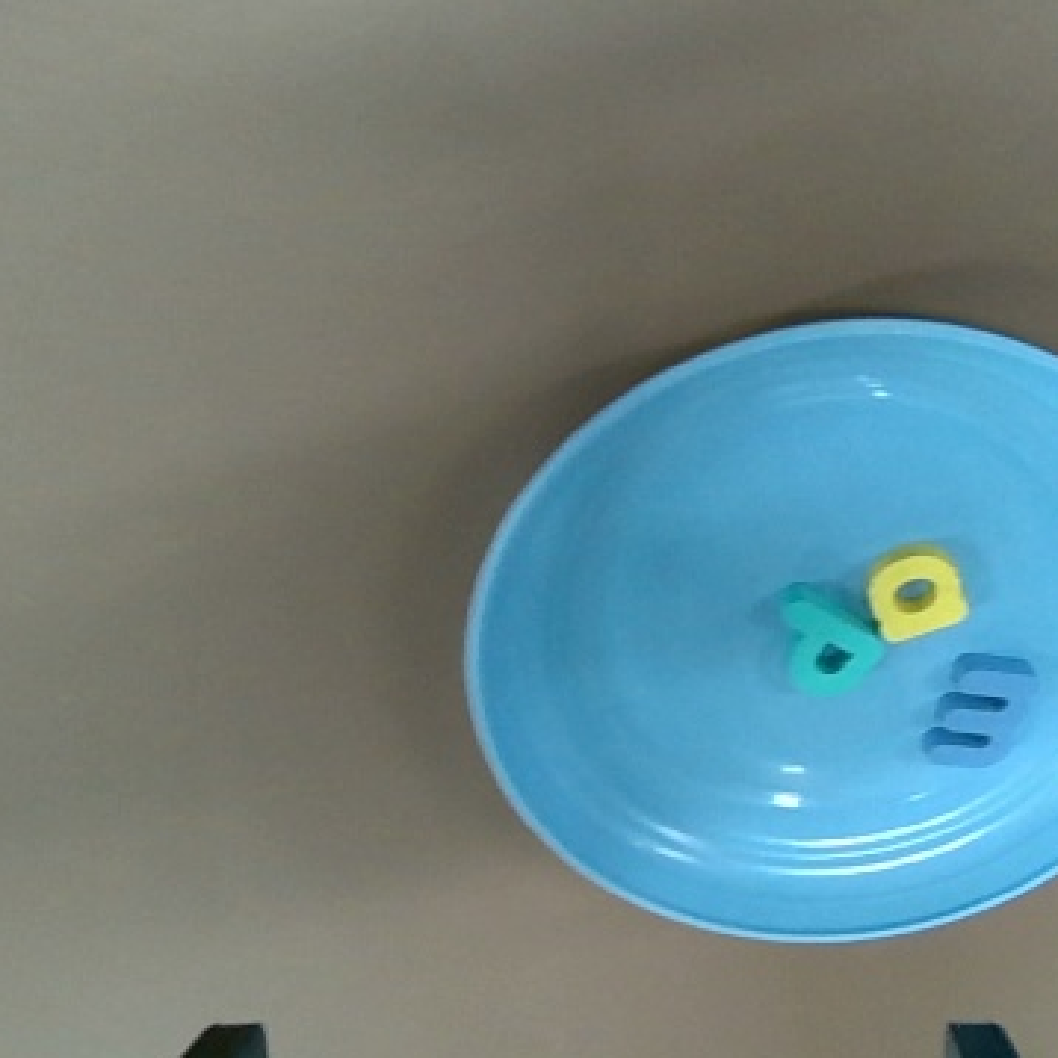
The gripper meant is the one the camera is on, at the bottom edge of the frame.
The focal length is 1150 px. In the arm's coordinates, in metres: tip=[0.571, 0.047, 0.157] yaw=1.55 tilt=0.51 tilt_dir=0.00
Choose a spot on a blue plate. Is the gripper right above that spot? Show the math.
Blue plate: at (737, 802)
Spot straight below the gripper: (629, 512)
Error right in the picture: about 0.028 m
Error up in the picture: about -0.094 m
Picture right, in the arm's axes = (cos(yaw), sin(yaw)) = (cos(1.55), sin(1.55)) = (0.021, 1.000)
Picture up, in the arm's axes = (-sin(yaw), cos(yaw)) = (-1.000, 0.021)
Move = error right * picture right + error up * picture up = 0.028 * (0.021, 1.000) + (-0.094) * (-1.000, 0.021) = (0.095, 0.026) m
Goal = tip + move = (0.571, 0.047) + (0.095, 0.026) = (0.666, 0.073) m
Distance to move = sqrt(0.095^2 + 0.026^2) = 0.098 m
Lined up (within 0.02 m)? 0.098 >= 0.02, so no
